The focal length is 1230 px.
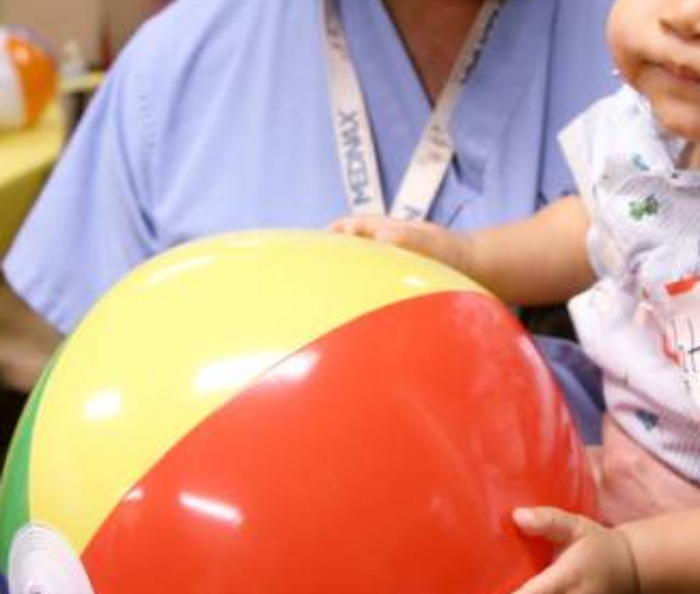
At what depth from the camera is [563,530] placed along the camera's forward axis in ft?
2.50

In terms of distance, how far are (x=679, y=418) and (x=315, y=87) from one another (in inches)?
19.6

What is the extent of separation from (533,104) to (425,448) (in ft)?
1.57

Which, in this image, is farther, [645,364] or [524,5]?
[524,5]

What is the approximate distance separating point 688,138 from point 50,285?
29.2 inches

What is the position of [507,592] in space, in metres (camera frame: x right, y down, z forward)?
(0.10, 0.17, 0.75)

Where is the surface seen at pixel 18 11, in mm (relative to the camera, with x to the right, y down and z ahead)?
(-1359, -1187, 5234)

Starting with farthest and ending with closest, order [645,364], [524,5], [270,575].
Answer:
[524,5] → [645,364] → [270,575]

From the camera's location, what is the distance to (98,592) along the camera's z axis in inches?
30.0

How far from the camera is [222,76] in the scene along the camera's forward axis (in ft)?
4.11

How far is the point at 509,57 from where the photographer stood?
114 centimetres

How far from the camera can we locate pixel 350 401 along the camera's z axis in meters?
0.76

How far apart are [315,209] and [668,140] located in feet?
1.22

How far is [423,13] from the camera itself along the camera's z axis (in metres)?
1.22

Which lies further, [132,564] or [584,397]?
[584,397]

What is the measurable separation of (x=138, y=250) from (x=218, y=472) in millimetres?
585

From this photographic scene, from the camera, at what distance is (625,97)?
3.24 feet

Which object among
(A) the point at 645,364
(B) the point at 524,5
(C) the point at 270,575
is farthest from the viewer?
(B) the point at 524,5

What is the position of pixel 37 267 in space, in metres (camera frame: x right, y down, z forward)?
(-0.32, -0.03, 1.36)

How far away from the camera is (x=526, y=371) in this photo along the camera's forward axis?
834 millimetres

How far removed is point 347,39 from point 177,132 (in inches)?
7.7

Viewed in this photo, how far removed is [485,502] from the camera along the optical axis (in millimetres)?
753
